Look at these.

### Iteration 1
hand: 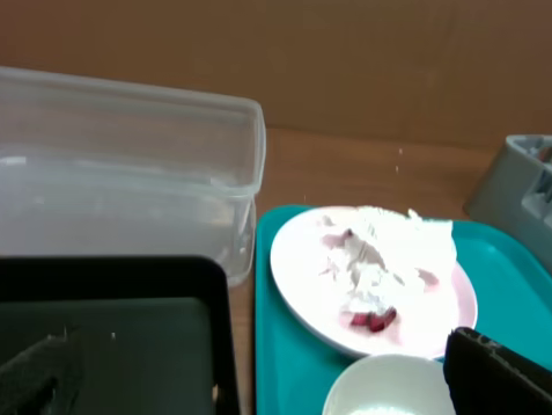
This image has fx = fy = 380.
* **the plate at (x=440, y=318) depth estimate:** 327 mm

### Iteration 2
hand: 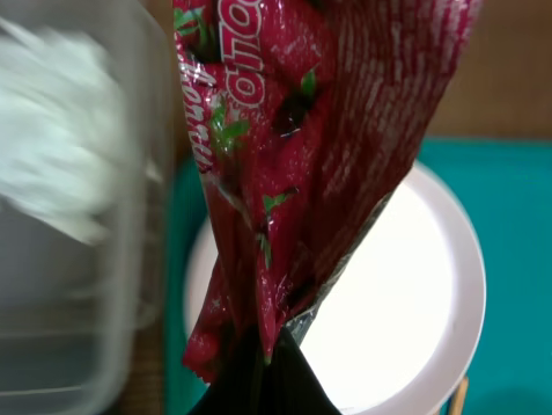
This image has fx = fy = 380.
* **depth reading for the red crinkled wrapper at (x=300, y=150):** 96 mm
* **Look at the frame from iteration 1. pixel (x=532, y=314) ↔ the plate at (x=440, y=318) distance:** 104 mm
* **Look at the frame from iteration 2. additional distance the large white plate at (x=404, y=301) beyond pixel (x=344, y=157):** 158 mm
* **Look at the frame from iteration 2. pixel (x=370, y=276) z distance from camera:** 246 mm
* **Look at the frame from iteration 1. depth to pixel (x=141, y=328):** 280 mm
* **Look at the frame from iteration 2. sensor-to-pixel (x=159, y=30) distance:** 222 mm
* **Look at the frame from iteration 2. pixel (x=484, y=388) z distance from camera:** 268 mm
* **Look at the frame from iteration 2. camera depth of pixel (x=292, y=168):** 95 mm
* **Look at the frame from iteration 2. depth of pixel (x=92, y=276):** 216 mm
